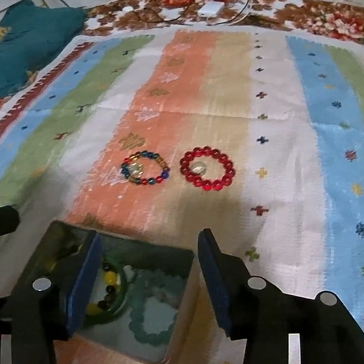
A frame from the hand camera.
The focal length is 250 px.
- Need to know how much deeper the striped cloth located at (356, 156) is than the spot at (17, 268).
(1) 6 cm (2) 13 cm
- (1)
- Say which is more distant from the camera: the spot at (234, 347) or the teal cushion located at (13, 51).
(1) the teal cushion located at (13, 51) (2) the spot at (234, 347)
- (1)
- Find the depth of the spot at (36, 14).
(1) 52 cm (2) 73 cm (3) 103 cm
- (2)
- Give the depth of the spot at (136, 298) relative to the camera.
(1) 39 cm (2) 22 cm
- (2)
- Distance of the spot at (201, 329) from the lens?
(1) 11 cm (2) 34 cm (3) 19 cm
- (3)
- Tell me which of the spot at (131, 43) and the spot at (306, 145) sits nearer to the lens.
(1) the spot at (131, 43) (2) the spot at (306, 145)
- (2)
